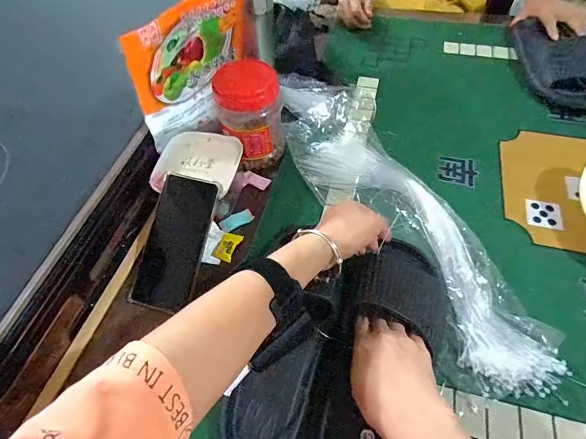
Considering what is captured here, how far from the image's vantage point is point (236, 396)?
363 millimetres

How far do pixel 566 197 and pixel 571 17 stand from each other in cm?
43.4

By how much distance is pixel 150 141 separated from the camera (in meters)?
0.49

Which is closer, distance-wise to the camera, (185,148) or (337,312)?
(337,312)

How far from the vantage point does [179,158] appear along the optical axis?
0.49 meters

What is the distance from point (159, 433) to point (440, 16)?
1.01m

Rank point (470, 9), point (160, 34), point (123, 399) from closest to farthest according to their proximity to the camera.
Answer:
point (123, 399)
point (160, 34)
point (470, 9)

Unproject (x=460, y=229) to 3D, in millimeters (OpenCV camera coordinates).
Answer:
(216, 13, 468)

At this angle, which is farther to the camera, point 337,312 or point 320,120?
point 320,120

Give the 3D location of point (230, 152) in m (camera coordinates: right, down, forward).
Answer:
(-0.085, -0.091, 0.495)

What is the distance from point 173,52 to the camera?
0.42 m

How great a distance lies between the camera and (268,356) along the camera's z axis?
0.32 m

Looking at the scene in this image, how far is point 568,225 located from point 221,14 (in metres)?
0.52

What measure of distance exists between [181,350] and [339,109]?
458mm

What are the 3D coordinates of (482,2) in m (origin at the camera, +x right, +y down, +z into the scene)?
(0.465, -0.531, 0.887)

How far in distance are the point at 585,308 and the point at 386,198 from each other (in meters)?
0.26

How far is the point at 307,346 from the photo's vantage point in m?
0.38

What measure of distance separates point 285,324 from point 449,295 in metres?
0.21

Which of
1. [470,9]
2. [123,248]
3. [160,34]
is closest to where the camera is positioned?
[160,34]

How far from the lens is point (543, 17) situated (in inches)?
28.37

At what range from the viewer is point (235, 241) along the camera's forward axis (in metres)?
0.48

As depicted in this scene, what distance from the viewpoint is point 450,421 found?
25.2 centimetres

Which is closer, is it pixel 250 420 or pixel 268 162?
pixel 250 420
